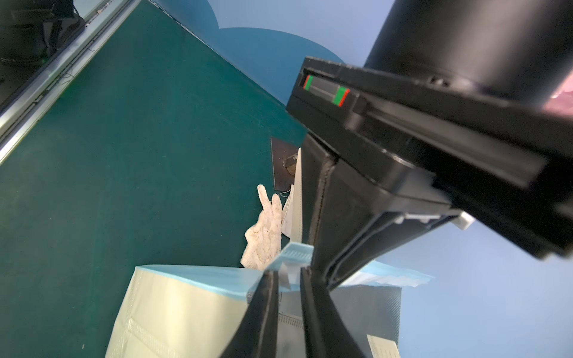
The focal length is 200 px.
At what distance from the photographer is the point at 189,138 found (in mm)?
400

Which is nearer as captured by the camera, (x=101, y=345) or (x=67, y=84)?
(x=101, y=345)

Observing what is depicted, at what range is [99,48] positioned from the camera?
1.112 feet

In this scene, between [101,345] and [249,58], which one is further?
[249,58]

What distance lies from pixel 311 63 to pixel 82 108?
1.227 feet

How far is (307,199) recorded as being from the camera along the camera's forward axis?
10.1cm

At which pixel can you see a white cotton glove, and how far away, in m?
[263, 235], 0.437 m

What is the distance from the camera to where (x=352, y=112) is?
75 mm

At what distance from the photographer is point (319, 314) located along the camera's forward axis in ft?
0.21

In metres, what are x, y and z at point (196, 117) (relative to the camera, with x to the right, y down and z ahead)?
(-0.190, -0.103, 0.426)

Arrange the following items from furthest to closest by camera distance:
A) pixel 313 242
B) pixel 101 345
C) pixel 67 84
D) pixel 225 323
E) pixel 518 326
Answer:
pixel 518 326 → pixel 67 84 → pixel 101 345 → pixel 225 323 → pixel 313 242

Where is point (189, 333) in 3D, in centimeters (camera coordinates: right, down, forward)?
(-6.9, 11.0, 14.4)

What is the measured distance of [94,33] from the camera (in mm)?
341

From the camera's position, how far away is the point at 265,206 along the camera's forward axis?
1.493 ft

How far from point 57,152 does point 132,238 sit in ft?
0.46

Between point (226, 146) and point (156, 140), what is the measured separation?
138 mm

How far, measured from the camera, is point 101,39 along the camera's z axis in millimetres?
346

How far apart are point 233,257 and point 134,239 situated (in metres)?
0.16
